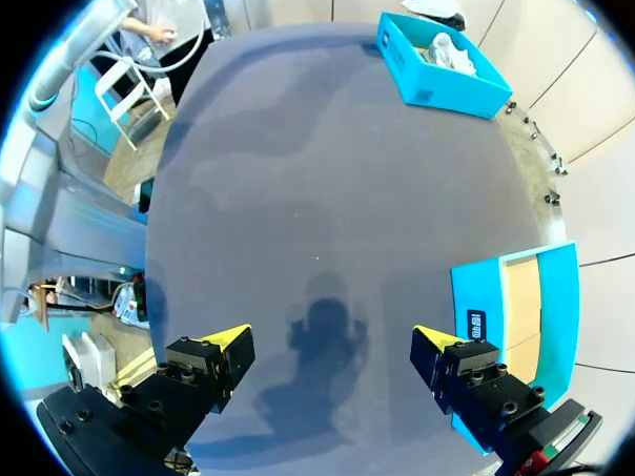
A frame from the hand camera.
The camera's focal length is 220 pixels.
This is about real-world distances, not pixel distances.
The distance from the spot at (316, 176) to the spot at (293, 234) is 122 millimetres.
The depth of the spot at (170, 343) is 355 millimetres.
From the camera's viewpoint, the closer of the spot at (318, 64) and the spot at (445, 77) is the spot at (445, 77).
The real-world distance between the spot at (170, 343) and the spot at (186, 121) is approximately 558 millimetres.
